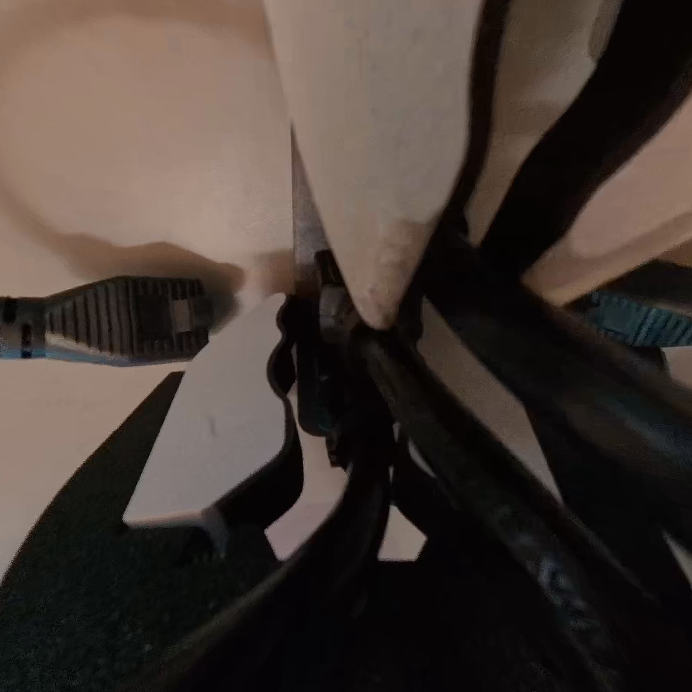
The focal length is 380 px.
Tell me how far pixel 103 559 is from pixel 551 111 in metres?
0.166

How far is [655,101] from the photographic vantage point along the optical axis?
3.0 cm

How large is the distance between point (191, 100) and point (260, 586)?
132 millimetres

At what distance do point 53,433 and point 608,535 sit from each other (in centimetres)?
20.5

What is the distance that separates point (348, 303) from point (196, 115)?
0.081 metres

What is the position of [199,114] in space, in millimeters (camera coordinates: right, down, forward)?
(-46, -74, 118)

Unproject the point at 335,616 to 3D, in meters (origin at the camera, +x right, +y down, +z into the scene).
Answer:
(-0.001, 0.034, 0.049)

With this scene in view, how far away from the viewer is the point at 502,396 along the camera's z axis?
86mm

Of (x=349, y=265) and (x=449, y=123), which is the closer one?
(x=449, y=123)

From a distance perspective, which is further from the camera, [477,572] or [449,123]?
[477,572]

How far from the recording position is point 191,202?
5.11 inches

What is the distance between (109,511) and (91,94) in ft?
0.401

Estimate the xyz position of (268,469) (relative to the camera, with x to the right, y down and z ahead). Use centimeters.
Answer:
(-1.4, 2.2, 7.0)

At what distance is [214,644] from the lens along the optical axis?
46 millimetres

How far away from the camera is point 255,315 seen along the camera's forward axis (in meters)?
0.115

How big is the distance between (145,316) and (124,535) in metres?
0.077

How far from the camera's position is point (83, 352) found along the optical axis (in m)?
0.110

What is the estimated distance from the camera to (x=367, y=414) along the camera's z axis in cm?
9.8

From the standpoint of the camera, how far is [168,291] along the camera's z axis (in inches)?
4.95

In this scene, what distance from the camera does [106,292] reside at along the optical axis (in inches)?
4.46

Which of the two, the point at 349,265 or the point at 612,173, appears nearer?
the point at 612,173
